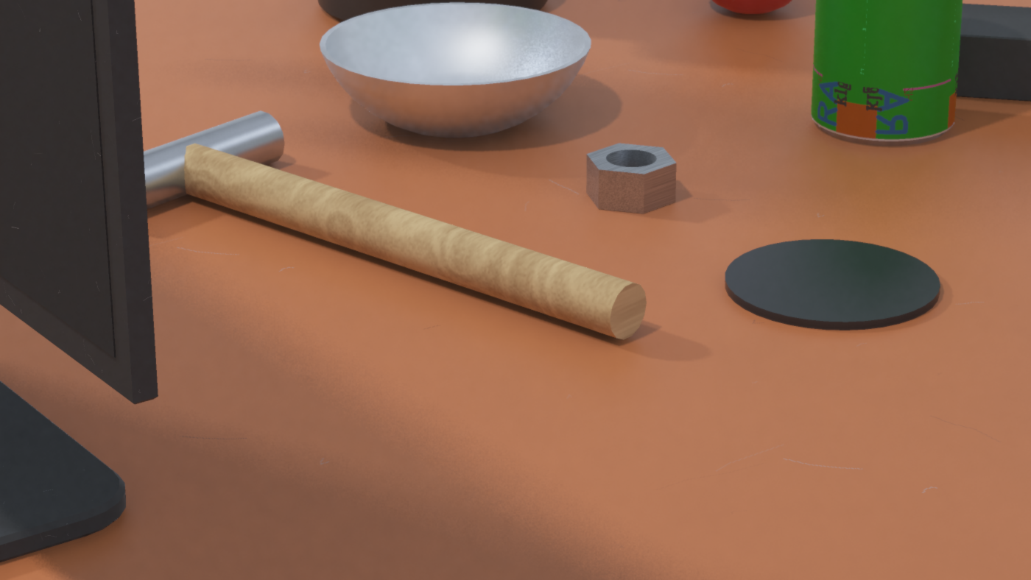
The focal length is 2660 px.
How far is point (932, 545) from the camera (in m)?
0.964
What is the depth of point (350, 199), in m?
1.216
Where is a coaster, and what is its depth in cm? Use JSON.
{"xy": [832, 284], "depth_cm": 117.7}
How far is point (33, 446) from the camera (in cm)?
101.7
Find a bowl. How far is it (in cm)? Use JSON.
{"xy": [455, 58], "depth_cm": 143.8}
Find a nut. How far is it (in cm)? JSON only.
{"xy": [631, 178], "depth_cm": 126.2}
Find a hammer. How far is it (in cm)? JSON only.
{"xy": [382, 227], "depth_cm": 119.7}
